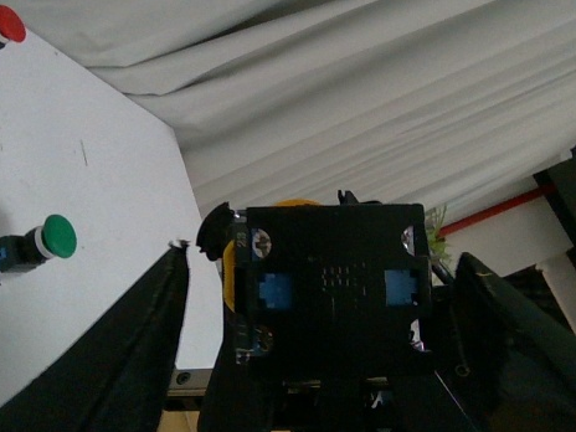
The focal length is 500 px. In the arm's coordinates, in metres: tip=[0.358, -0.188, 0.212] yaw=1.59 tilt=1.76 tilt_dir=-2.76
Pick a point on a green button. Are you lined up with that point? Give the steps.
Green button: pixel (40, 242)
Where the gripper would land, going straight down: (313, 248)
Offset right in the picture ≈ -0.005 m
Offset up in the picture ≈ 0.289 m
Picture right, in the arm's axes = (cos(yaw), sin(yaw)) = (cos(1.59), sin(1.59)) = (-0.019, 1.000)
Picture up, in the arm's axes = (-sin(yaw), cos(yaw)) = (-1.000, -0.019)
Move = offset right × picture right + offset up × picture up = -0.005 × (-0.019, 1.000) + 0.289 × (-1.000, -0.019) = (-0.289, -0.010) m
Goal = tip + move = (0.358, -0.188) + (-0.289, -0.010) = (0.069, -0.198) m
Distance to move = √((-0.289)² + (-0.010)²) = 0.289 m
Lined up (within 0.02 m)? 0.289 ≥ 0.02, so no
